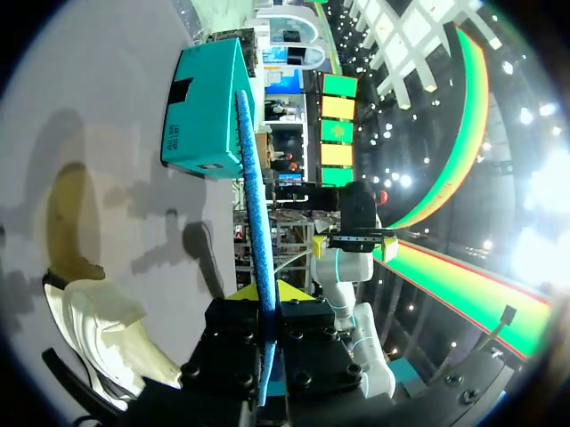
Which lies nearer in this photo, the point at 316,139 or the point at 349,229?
the point at 349,229

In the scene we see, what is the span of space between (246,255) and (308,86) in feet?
21.327

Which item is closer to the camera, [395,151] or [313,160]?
[395,151]

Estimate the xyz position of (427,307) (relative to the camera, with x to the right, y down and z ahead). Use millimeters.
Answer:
(3795, 2416, 3234)

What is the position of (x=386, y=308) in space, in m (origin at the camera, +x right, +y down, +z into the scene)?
(3.449, 3.037, 4.723)

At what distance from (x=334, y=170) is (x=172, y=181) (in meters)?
6.693

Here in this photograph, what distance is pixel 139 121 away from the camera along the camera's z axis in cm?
22.0

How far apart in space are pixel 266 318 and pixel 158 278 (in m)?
0.316

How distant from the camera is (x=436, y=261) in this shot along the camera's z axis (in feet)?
9.994

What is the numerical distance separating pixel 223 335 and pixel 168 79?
1.450 ft

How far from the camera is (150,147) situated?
26.8cm

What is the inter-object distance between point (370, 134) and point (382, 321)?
644.3 centimetres

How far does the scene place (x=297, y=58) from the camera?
4.467 metres

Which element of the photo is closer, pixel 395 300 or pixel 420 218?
pixel 420 218

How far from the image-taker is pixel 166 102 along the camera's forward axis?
0.937 ft

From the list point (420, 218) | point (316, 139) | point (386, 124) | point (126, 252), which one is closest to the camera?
point (126, 252)

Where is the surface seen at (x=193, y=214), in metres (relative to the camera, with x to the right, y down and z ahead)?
(-0.231, 0.005, 0.477)

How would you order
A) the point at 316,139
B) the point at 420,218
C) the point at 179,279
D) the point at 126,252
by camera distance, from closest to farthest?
the point at 126,252
the point at 179,279
the point at 420,218
the point at 316,139

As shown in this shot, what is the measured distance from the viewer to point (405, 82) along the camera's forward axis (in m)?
3.531

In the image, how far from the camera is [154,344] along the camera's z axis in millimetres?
224

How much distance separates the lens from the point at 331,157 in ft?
21.159

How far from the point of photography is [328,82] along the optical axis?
17.658 feet
